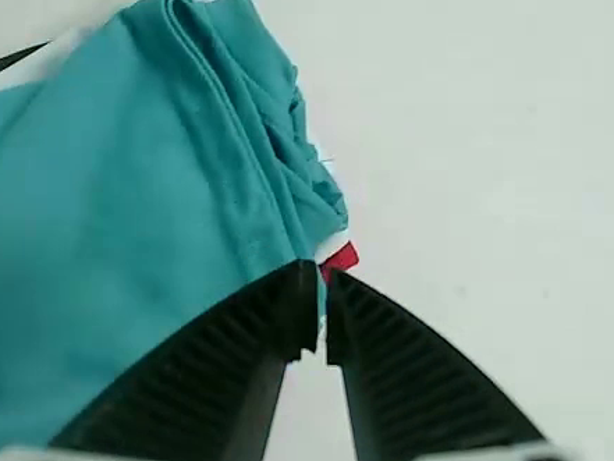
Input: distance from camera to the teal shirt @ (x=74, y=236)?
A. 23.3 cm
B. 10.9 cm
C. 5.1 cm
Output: A
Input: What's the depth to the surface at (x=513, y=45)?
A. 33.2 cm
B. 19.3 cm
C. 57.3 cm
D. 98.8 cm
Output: A
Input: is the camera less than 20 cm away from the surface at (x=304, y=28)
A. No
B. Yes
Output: A
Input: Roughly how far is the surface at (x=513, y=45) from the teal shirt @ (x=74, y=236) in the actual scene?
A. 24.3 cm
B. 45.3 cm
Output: A
